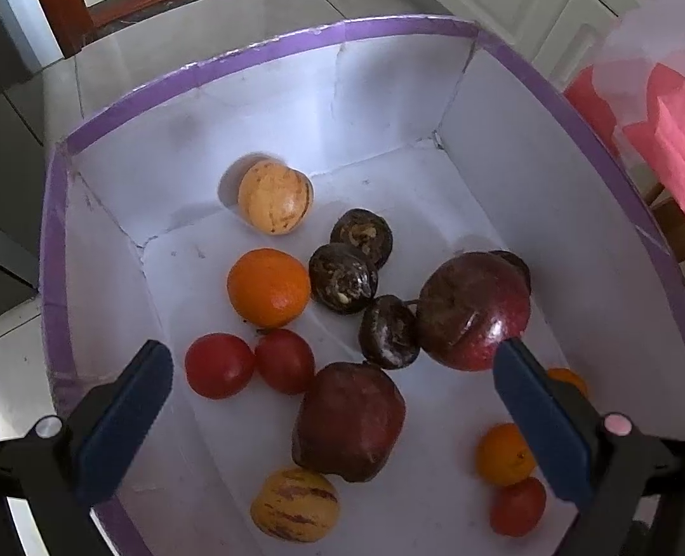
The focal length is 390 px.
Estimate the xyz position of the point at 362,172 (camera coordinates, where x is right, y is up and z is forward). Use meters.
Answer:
(0.014, 0.074, 0.266)

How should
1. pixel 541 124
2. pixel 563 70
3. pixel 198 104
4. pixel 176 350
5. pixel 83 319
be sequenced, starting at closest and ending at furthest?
1. pixel 83 319
2. pixel 198 104
3. pixel 541 124
4. pixel 176 350
5. pixel 563 70

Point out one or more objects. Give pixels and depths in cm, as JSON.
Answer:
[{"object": "small orange", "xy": [503, 453], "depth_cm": 20.0}, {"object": "striped yellow fruit", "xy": [295, 504], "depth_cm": 16.2}, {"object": "pale striped melon", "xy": [274, 196], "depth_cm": 20.9}, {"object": "small tomato", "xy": [518, 506], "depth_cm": 19.3}, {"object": "large orange", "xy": [268, 288], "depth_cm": 19.7}, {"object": "dark red pomegranate", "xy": [350, 423], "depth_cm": 17.6}]

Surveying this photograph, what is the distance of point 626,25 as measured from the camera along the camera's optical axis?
116mm

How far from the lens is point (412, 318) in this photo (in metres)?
0.214

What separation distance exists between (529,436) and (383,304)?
13.0cm

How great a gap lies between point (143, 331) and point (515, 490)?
23.7cm

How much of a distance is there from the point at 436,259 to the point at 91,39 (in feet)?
4.207

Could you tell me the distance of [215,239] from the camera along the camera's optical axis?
24.0cm

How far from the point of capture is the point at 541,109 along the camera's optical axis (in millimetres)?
180

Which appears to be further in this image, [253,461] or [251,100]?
[253,461]

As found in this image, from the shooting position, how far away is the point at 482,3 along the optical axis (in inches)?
30.45

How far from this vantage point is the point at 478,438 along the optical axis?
0.221 m

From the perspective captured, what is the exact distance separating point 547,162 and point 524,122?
0.027 meters

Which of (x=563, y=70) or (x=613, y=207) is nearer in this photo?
(x=613, y=207)

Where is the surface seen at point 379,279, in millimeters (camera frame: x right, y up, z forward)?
(23, -1, 244)

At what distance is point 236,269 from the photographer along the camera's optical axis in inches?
7.97

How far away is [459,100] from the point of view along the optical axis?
0.235 m
